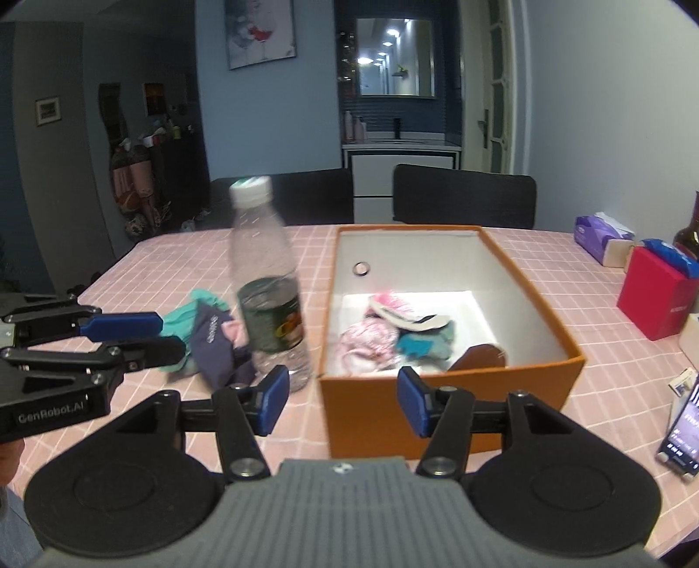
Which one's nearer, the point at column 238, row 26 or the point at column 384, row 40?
The point at column 238, row 26
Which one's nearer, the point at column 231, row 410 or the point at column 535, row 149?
The point at column 231, row 410
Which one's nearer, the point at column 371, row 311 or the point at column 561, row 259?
The point at column 371, row 311
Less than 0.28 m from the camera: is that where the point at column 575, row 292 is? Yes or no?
No
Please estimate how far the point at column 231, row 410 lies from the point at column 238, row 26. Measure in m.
About 2.317 m
